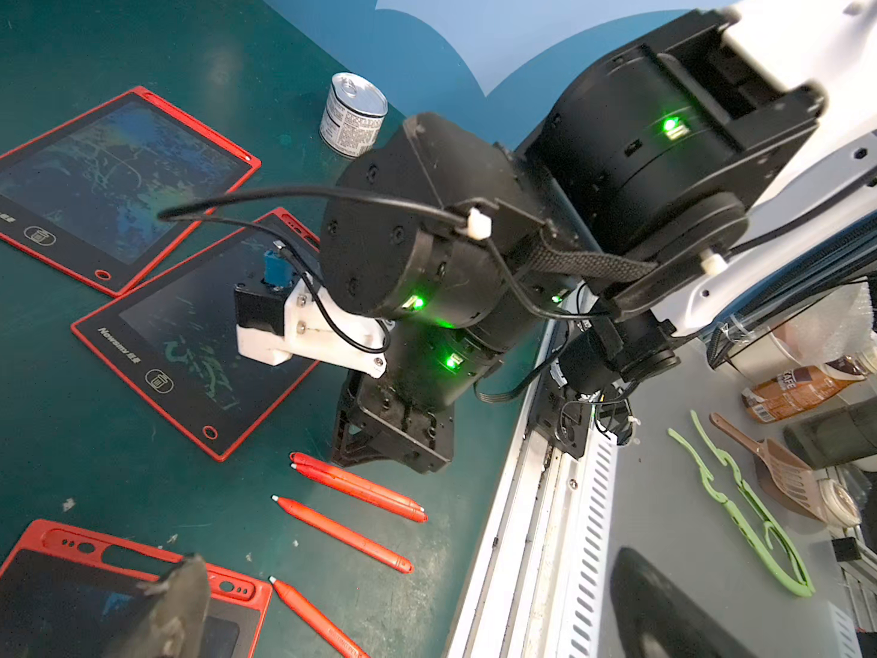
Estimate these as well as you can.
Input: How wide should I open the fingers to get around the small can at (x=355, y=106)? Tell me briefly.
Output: 68 millimetres or so.
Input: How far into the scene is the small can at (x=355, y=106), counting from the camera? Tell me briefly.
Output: 476 millimetres.
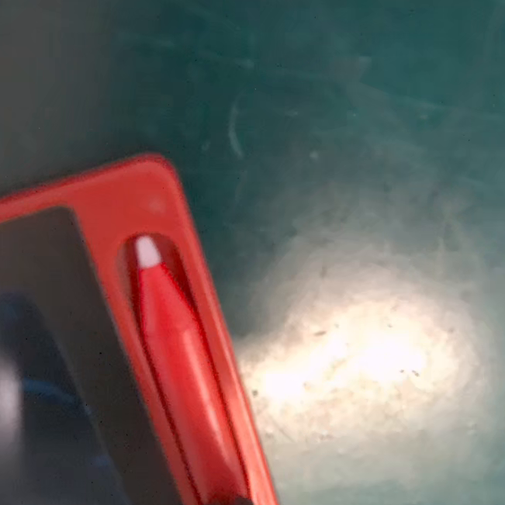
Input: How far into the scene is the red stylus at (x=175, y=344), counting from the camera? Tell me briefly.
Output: 80 millimetres.
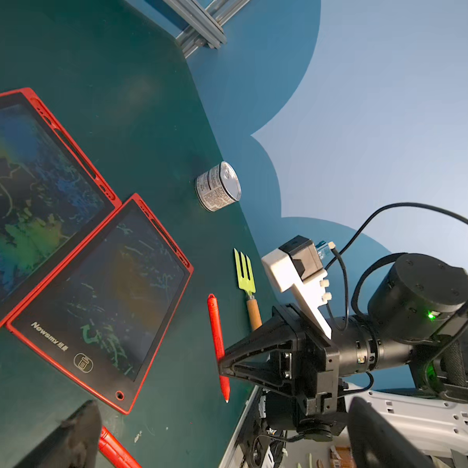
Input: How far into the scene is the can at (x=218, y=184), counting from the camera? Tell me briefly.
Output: 474 millimetres.
